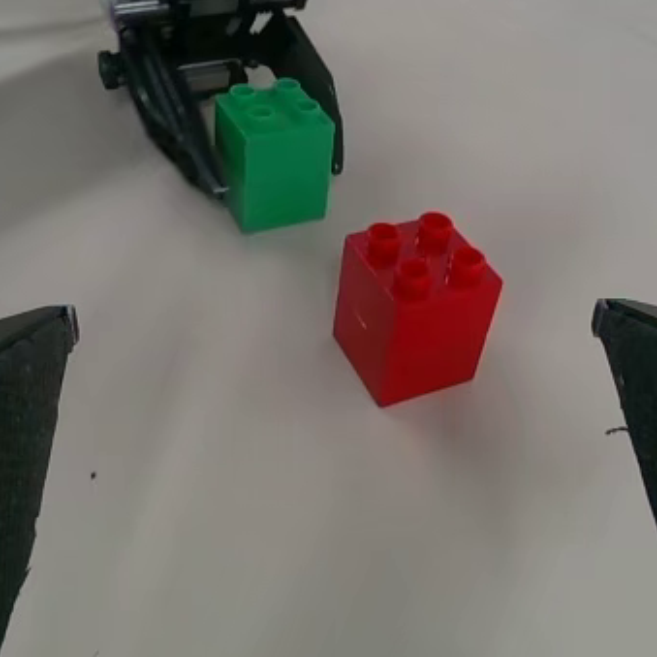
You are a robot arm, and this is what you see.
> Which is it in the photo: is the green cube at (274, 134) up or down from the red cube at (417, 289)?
up
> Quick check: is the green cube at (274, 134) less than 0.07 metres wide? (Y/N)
Y
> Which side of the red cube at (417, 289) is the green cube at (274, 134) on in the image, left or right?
left
